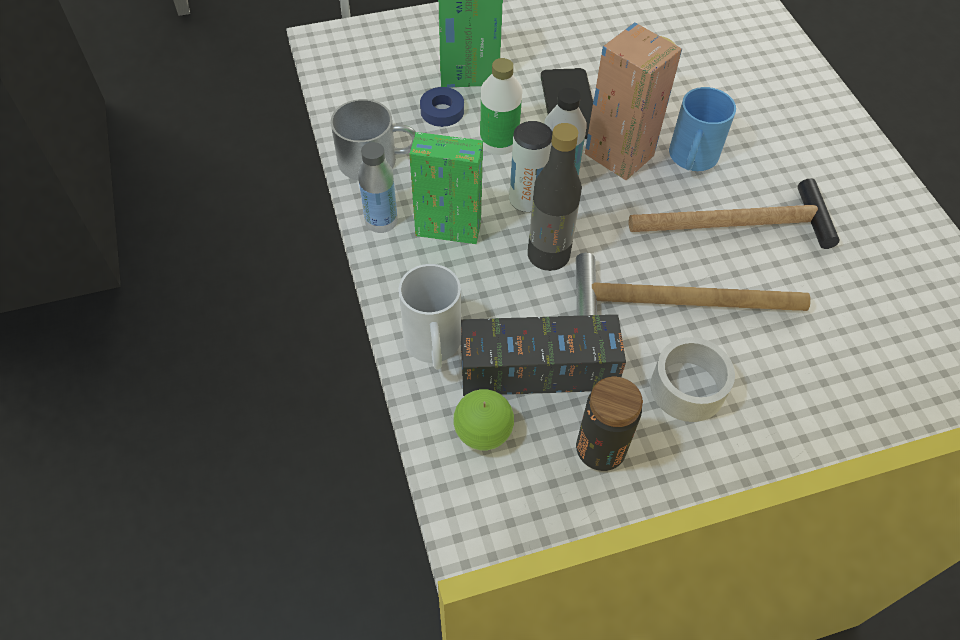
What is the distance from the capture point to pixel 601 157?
4.155 feet

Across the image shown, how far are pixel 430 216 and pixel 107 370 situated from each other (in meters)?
1.27

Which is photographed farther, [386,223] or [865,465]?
[386,223]

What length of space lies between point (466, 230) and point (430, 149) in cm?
14.4

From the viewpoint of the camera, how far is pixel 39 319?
7.051 ft

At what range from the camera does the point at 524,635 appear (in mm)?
889

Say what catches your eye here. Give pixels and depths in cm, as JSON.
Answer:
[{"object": "mug", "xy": [362, 127], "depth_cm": 127.6}, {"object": "can", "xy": [528, 161], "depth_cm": 113.4}]

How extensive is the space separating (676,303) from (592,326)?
158mm

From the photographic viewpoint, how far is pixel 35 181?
185.2 centimetres

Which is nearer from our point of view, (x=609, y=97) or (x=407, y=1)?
(x=609, y=97)

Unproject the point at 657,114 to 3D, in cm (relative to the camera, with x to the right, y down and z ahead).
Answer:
(25.0, -29.0, 119.6)

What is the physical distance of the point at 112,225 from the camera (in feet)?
7.48

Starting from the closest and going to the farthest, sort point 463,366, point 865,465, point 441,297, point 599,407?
point 865,465 → point 599,407 → point 463,366 → point 441,297

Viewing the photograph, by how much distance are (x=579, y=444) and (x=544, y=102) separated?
60.9 cm

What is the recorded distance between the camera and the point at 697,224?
1.20 metres

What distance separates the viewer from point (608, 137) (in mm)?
1227

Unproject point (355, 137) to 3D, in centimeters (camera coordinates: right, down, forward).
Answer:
(-18.9, -27.7, 128.7)

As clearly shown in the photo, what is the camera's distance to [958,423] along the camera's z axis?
1048mm
